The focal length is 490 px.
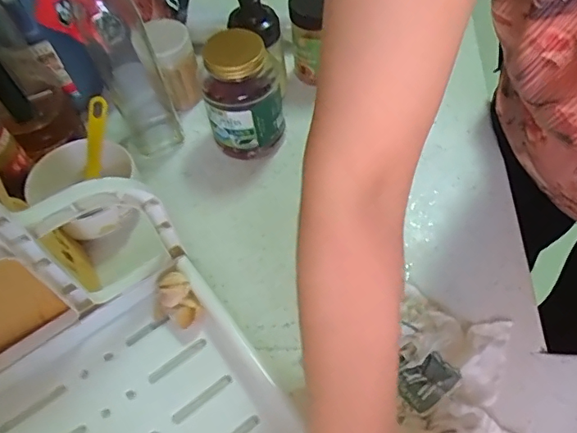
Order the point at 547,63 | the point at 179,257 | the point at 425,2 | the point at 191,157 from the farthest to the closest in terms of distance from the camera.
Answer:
the point at 191,157 > the point at 179,257 > the point at 547,63 > the point at 425,2

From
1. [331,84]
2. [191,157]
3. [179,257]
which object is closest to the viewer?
[331,84]

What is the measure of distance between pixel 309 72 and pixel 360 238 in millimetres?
379

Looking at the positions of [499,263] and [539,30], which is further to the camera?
[499,263]

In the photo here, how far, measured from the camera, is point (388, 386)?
0.30 meters

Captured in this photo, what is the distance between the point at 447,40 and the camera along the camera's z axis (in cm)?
23.7

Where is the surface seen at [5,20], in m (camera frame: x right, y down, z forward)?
(-0.262, -0.181, 0.476)

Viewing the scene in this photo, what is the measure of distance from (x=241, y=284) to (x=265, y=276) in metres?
0.03

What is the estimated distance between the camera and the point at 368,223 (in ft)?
0.95

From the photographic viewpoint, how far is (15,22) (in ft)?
1.59

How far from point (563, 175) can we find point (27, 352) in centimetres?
49.9

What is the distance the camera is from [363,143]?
0.876ft

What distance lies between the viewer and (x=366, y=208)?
0.931 ft

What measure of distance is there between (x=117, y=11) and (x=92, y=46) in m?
0.05

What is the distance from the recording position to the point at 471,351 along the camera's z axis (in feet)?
1.40

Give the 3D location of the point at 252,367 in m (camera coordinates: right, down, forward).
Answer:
(-0.031, 0.134, 0.440)

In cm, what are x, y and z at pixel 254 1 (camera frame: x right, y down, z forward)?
(-3.6, -23.4, 54.0)

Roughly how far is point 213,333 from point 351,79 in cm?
28.9

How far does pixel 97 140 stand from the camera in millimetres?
533

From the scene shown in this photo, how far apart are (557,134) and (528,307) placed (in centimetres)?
19.7

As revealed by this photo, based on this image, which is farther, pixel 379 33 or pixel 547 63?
pixel 547 63

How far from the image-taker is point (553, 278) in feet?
2.18

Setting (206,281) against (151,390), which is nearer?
(151,390)
